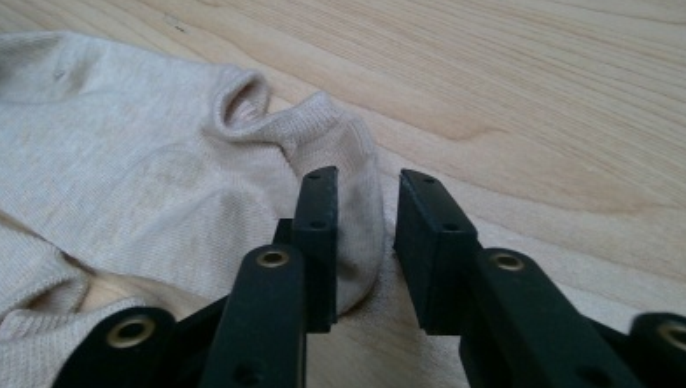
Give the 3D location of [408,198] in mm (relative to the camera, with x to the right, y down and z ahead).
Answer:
(15, 1, 87)

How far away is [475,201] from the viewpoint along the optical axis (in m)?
0.116

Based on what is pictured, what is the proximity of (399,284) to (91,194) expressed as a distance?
0.086m

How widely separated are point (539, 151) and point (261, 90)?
97 millimetres

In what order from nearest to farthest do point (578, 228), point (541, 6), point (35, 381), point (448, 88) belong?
point (35, 381)
point (578, 228)
point (448, 88)
point (541, 6)

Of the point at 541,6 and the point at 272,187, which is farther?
the point at 541,6

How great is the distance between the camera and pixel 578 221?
112 millimetres

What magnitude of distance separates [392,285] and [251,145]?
2.22 inches

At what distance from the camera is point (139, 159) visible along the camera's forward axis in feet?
0.362

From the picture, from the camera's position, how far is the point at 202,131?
118 mm

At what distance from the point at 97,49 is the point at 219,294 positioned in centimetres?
12.4

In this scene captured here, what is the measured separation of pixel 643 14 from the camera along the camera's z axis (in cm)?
15.7

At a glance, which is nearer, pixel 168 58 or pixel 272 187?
pixel 272 187

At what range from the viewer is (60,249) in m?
0.096

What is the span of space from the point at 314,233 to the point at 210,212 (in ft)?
0.122

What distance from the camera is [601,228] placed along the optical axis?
111 millimetres

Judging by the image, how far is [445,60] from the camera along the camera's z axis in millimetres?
148

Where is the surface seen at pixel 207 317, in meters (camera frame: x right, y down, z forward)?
(-0.022, 0.020, 0.063)

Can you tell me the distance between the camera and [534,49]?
0.488 feet

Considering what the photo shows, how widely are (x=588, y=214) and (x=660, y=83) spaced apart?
67 mm

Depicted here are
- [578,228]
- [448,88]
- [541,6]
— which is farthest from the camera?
[541,6]

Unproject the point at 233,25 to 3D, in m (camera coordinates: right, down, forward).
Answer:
(-0.048, -0.074, 0.165)
